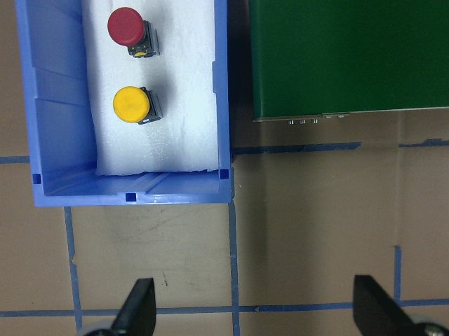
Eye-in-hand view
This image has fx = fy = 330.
**lateral/vertical alignment correction for the yellow button at (131, 101)
(in cm) A rough figure will do.**
11 cm to the left / 11 cm up

**Is the target, the red button at (125, 22), left or right of where the fingers are?**
left

**how far do I still have to push forward to be even with the blue bin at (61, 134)
(in cm) A rough figure will do.**
21 cm

**With 39 cm more along my pointing direction, would I still be short of the red button at (125, 22)?**
no

**sideways and vertical correction to aim the gripper at the blue bin, in cm? A rough figure will do.**
20 cm to the left / 7 cm up

